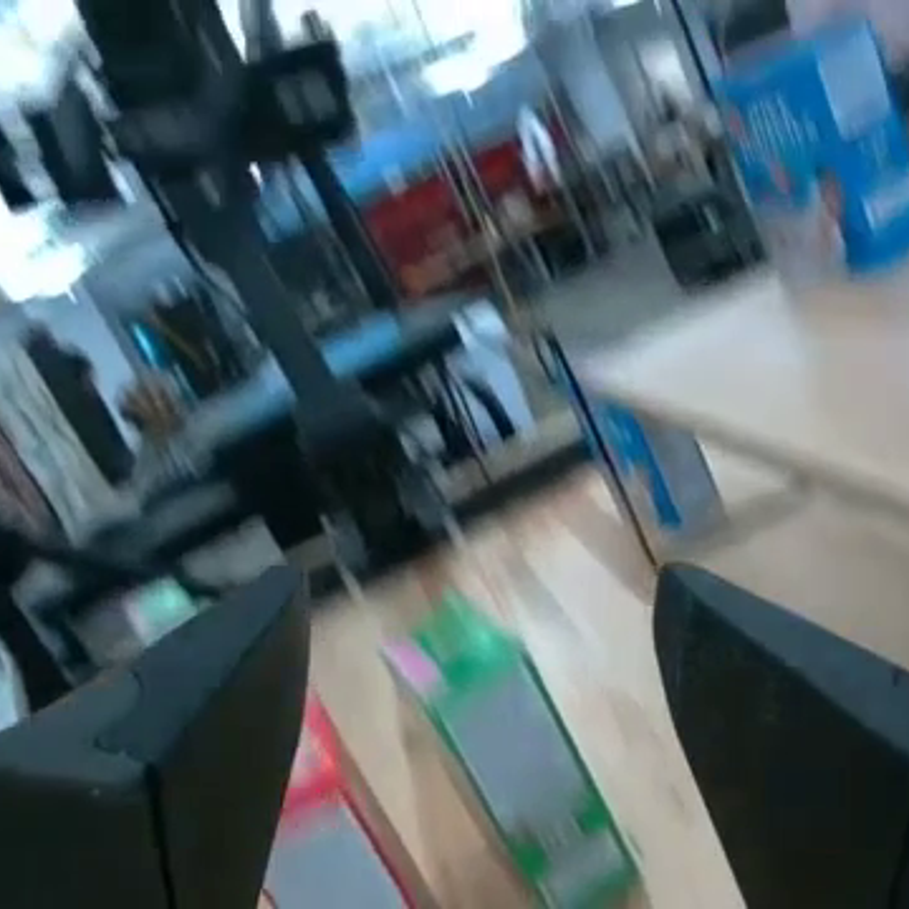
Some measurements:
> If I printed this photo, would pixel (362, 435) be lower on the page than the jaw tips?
No.
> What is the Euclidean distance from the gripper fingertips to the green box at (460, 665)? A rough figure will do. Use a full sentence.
From the end effector fingertips to the green box at (460, 665) it is 0.21 m.
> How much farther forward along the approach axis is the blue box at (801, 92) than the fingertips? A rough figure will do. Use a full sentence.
Projected onto the approach axis, the distance from the fingertips to the blue box at (801, 92) comes to 0.35 m.
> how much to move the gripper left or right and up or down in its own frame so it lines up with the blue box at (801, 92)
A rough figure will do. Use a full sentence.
To line the gripper up with the blue box at (801, 92) in its own frame, it should move 0.19 m right and 0.09 m up.
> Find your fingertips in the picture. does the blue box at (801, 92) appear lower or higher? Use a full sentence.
The blue box at (801, 92) is higher in the picture.
